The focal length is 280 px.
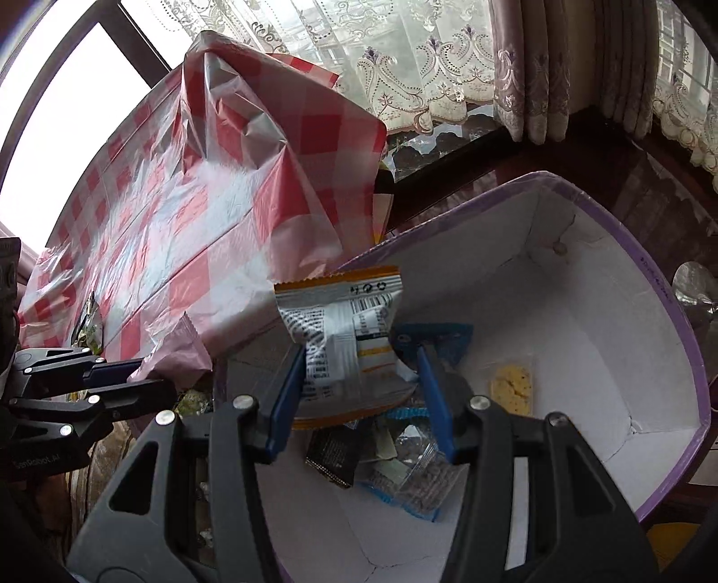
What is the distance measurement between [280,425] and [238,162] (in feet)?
0.790

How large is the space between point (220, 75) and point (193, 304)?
0.740ft

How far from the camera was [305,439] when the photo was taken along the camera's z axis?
0.764ft

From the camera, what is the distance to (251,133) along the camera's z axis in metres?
0.193

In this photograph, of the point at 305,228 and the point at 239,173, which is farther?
the point at 239,173

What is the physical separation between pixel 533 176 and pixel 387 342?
6.35 inches

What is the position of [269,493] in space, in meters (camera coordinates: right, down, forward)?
(-0.072, 0.164, 0.156)

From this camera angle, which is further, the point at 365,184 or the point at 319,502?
the point at 365,184

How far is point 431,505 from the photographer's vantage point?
0.166 metres

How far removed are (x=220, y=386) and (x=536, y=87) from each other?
40.66 inches

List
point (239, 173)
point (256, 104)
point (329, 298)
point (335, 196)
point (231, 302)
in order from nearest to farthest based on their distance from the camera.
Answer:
point (329, 298) → point (231, 302) → point (256, 104) → point (239, 173) → point (335, 196)

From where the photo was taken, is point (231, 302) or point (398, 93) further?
point (398, 93)

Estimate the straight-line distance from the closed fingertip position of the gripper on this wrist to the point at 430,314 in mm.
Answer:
148

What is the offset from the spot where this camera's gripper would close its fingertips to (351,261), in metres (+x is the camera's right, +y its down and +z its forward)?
(-0.009, -0.049, 0.055)

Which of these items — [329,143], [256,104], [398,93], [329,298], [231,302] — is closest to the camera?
[329,298]

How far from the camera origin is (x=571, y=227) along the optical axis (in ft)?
0.565

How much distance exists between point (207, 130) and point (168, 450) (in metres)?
0.320

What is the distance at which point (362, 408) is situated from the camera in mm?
109

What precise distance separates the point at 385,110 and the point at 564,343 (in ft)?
2.943

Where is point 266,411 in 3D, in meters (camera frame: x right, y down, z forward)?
(-0.030, 0.040, 0.074)

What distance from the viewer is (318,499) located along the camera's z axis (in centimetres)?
19.1

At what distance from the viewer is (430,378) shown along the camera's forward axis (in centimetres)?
9.4

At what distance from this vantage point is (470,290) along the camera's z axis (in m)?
0.260

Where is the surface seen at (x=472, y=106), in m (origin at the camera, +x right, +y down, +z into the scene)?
(0.440, -0.701, 0.894)

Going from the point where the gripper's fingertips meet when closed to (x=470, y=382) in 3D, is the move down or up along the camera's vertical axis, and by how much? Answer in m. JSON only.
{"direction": "down", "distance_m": 0.055}

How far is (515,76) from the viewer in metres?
0.578

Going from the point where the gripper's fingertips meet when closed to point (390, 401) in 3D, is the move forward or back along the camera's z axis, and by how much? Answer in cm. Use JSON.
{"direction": "back", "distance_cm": 1.9}
